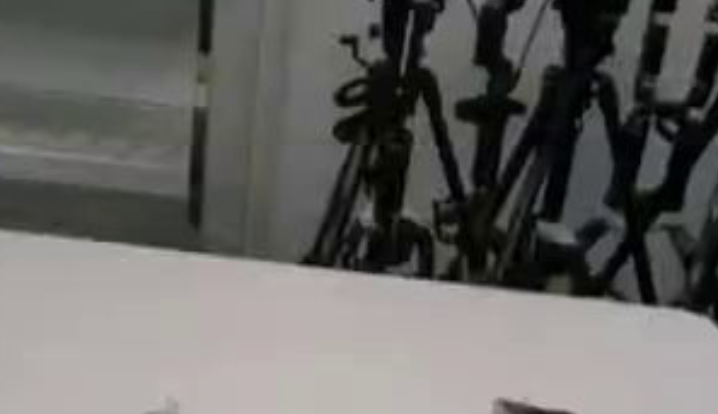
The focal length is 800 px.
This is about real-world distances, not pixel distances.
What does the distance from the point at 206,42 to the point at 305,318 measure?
0.480 metres

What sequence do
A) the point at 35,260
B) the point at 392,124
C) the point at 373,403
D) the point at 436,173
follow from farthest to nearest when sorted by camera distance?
the point at 436,173 → the point at 392,124 → the point at 35,260 → the point at 373,403

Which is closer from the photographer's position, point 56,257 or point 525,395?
point 525,395

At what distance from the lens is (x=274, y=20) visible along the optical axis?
1534mm

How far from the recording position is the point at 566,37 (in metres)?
1.215

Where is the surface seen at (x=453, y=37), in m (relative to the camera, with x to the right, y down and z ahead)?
(0.177, -0.319, 1.555)

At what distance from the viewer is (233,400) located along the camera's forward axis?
43.4cm

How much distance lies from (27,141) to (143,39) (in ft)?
1.073

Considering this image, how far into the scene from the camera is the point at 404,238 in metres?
1.148

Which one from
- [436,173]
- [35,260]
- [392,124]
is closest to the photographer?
[35,260]

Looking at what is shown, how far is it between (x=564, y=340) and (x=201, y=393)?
10.41 inches

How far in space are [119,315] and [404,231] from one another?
676 mm

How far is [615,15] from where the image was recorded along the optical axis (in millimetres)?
1161

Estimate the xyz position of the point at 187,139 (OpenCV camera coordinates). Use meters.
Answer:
(-0.267, -0.104, 1.240)

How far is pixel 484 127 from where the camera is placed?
116.9 centimetres

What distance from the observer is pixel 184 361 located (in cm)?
46.9

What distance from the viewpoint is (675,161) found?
1.346 meters

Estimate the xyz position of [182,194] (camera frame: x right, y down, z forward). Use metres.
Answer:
(-0.237, -0.015, 1.065)

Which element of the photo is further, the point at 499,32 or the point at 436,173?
the point at 436,173

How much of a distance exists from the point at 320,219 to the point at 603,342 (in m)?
1.086

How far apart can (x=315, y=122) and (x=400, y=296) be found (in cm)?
100.9

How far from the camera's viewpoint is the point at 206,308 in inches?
21.14

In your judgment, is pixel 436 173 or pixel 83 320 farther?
pixel 436 173
